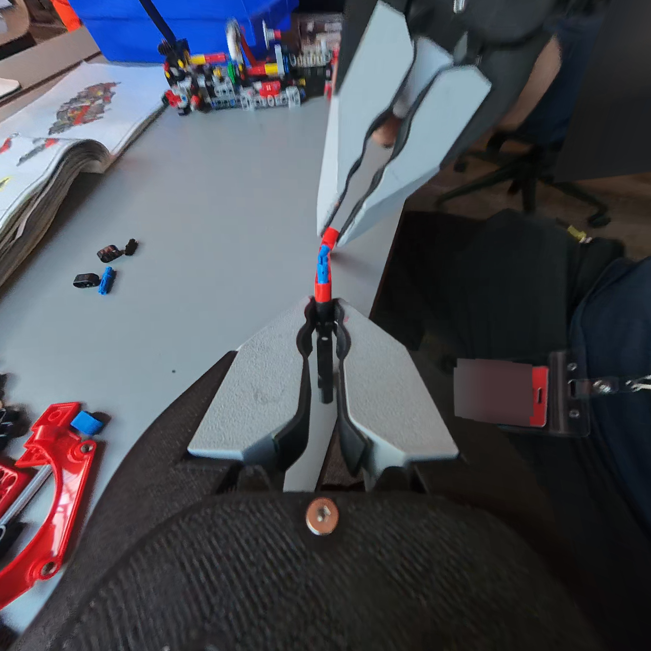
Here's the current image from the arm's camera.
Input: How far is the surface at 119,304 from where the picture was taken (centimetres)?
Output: about 19.9 cm
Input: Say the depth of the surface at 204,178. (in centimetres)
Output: about 27.4 cm
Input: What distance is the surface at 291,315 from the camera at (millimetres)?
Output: about 114 mm
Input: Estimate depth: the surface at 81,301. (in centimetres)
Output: about 20.3 cm
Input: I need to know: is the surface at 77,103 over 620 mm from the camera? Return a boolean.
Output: false
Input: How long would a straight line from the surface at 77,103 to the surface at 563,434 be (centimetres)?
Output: about 66.3 cm
